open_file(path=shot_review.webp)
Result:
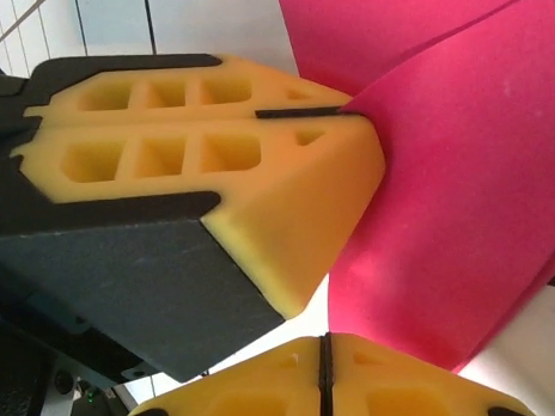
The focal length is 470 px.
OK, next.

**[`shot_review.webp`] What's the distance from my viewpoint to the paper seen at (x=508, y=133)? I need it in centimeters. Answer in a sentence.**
Along the camera's viewing axis, the paper seen at (x=508, y=133) is 7.4 centimetres out.

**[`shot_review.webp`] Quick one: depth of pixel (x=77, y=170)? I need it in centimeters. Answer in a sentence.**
The scene depth at pixel (x=77, y=170) is 8.6 centimetres.

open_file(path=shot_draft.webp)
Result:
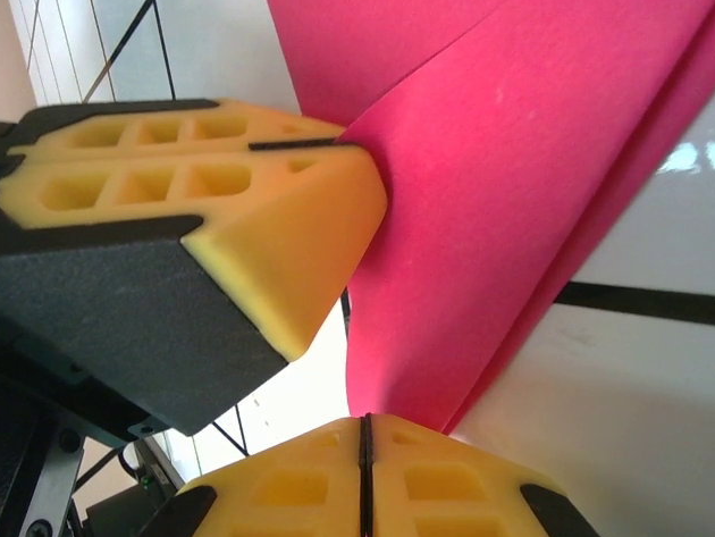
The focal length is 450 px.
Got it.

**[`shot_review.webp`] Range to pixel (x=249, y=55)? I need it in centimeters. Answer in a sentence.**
The range from the camera to pixel (x=249, y=55) is 13.5 centimetres.

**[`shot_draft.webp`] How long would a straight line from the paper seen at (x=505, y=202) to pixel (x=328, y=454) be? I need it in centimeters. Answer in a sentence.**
Pixel (x=328, y=454) lies at a distance from the paper seen at (x=505, y=202) of about 5.0 centimetres.

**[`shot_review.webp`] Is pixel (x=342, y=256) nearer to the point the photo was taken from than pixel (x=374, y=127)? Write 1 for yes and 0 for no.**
0

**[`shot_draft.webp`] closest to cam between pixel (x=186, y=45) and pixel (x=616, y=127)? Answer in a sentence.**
In the comparison between pixel (x=186, y=45) and pixel (x=616, y=127), the closer to the camera is pixel (x=616, y=127).

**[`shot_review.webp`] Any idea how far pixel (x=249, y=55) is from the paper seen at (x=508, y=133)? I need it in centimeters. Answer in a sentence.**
distance from pixel (x=249, y=55) to the paper seen at (x=508, y=133) is roughly 8.2 centimetres

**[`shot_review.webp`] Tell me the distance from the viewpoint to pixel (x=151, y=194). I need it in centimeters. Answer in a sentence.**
As far as I can tell, pixel (x=151, y=194) is 7.7 centimetres from the camera.

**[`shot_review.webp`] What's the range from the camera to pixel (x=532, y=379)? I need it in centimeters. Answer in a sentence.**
The distance between the lens and pixel (x=532, y=379) is 8.4 centimetres.

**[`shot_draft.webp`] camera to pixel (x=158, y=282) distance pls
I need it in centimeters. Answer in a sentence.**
The distance from the camera to pixel (x=158, y=282) comes out to 6.8 centimetres.

